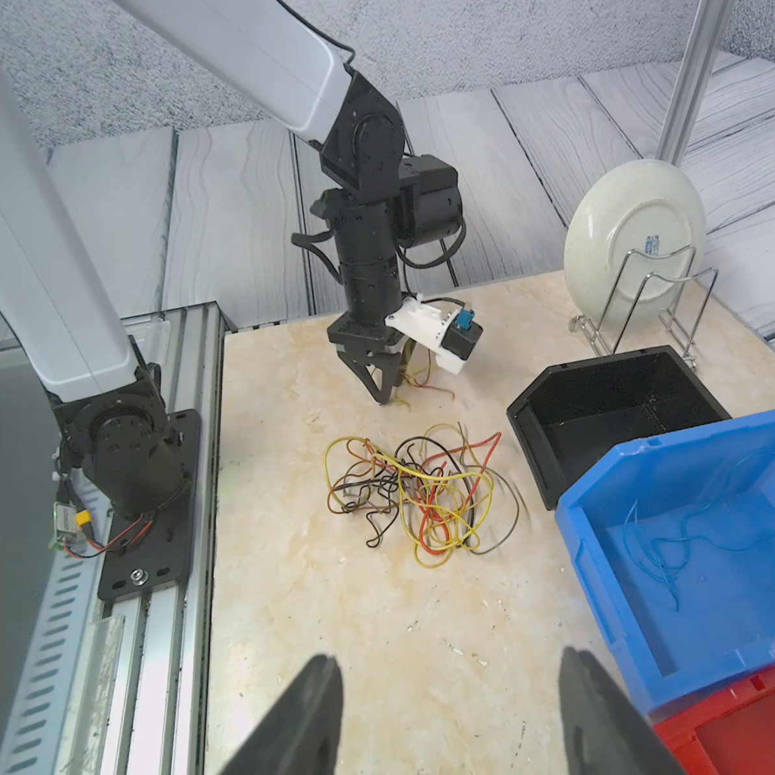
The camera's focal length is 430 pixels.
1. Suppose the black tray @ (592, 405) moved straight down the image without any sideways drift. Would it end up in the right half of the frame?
Yes.
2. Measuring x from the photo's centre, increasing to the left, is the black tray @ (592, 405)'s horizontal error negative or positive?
Negative.
